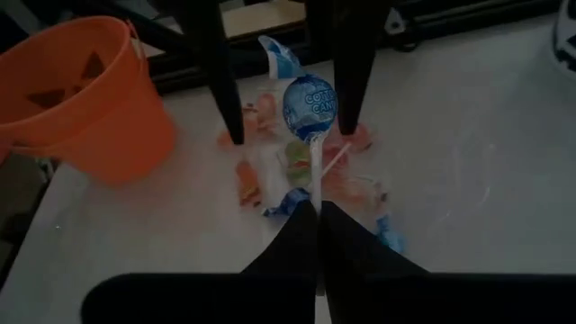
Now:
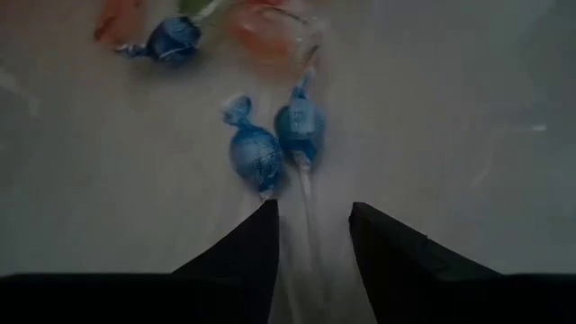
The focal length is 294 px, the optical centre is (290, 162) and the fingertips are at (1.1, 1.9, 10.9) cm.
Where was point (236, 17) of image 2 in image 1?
[332, 185]
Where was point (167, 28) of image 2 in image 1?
[291, 196]
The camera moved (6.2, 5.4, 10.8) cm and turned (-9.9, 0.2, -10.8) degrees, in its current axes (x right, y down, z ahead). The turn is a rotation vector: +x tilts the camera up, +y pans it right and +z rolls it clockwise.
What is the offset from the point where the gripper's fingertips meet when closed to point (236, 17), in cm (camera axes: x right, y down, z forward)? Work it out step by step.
In image 1: (332, 185)
Lens distortion: small
With the camera's turn undone = (332, 185) rotated by (9.9, -0.2, 10.8) degrees = (331, 142)
Disparity in y = 142 - 17 = 125 px
Pixels from centre = 142 - 162 = -20 px
Depth = (focal length * move down - pixels from centre * move ahead) / disparity = (294 * 5.4 - (-20) * 10.8) / 125 = (1587.6 - (-216)) / 125 = 1803.6 / 125 = 14.4 cm
Right of the camera = (x - centre x) * depth / focal length = (236 - 290) * 14.4 / 294 = -2.6 cm
Down from the camera = (y - centre y) * depth / focal length = (17 - 162) * 14.4 / 294 = -7.1 cm
Offset = (right, down, depth) - fingertips = (-2.6, -7.1, 14.4) - (1.1, 1.9, 10.9) = (-3.7, -9.0, 3.5) cm
Between the fingers? no
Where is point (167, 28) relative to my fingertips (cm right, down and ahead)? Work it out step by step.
In image 1: (291, 196)
Lens distortion: small
With the camera's turn undone = (291, 196) rotated by (9.9, -0.2, 10.8) degrees = (288, 145)
Disparity in x = 288 - 167 = 121 px
Pixels from centre = 288 - 290 = -2 px
Depth = (focal length * move right - pixels from centre * move ahead) / disparity = (294 * 6.2 - (-2) * 10.8) / 121 = (1822.8 - (-21.6)) / 121 = 1844.4 / 121 = 15.2 cm
Right of the camera = (x - centre x) * depth / focal length = (167 - 290) * 15.2 / 294 = -6.4 cm
Down from the camera = (y - centre y) * depth / focal length = (28 - 162) * 15.2 / 294 = -6.9 cm
Offset = (right, down, depth) - fingertips = (-6.4, -6.9, 15.2) - (1.1, 1.9, 10.9) = (-7.5, -8.8, 4.3) cm
Between the fingers? no
